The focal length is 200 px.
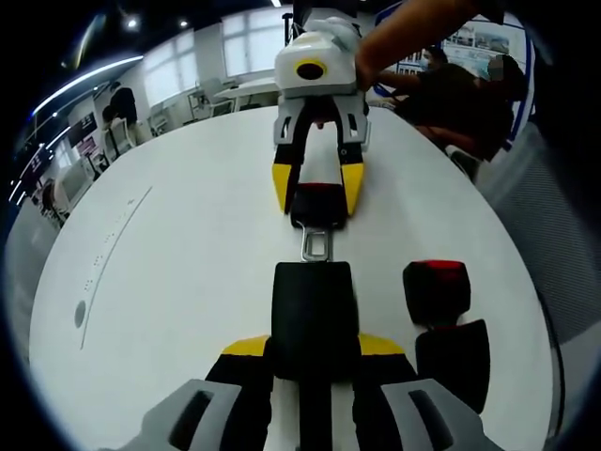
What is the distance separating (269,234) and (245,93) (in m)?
1.873

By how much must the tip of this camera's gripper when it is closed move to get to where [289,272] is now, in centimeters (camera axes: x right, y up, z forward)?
(-1.6, 3.9, 0.4)

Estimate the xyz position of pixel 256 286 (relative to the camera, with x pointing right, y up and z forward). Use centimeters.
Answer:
(-4.2, -3.6, 15.1)

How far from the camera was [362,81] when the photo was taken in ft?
0.552

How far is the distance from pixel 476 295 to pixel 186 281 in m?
0.269

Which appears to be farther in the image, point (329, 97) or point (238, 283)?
point (329, 97)

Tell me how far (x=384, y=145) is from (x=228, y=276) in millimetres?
325

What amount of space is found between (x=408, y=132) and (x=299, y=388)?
49.9cm

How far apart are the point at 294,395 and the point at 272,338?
0.047 metres

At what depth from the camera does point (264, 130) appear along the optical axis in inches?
14.61

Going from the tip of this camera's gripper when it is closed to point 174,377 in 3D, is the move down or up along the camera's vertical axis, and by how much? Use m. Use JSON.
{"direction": "down", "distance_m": 0.047}

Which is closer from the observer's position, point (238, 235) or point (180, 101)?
point (238, 235)

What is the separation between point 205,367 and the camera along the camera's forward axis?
0.352 feet

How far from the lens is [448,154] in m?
0.562

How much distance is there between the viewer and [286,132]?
18.8 centimetres

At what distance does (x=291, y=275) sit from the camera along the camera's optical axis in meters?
0.119

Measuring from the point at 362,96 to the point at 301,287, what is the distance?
0.195 meters

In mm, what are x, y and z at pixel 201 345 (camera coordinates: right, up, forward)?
(-82, -79, 118)

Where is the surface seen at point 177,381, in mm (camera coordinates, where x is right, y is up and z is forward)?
(-100, -107, 96)

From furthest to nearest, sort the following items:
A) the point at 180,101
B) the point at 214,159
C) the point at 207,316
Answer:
the point at 180,101 → the point at 214,159 → the point at 207,316

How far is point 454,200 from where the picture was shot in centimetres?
21.5

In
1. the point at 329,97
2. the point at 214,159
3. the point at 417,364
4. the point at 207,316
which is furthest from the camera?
the point at 214,159

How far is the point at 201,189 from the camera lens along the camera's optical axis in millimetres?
241

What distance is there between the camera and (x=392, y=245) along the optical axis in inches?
6.77

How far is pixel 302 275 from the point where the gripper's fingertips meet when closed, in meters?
0.038

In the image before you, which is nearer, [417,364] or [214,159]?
[417,364]

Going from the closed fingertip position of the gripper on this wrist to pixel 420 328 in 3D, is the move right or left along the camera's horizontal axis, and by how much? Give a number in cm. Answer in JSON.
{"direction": "right", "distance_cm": 8.0}
